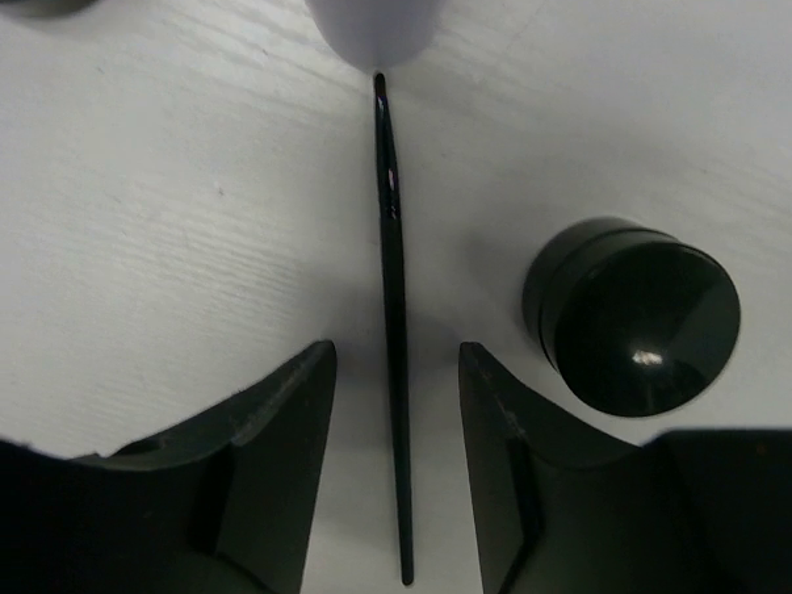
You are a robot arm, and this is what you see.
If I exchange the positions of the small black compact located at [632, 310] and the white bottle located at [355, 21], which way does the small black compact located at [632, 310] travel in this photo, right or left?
left
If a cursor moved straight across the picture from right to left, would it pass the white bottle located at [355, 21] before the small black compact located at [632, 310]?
no
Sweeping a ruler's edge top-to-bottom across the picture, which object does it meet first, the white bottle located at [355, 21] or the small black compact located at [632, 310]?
the white bottle
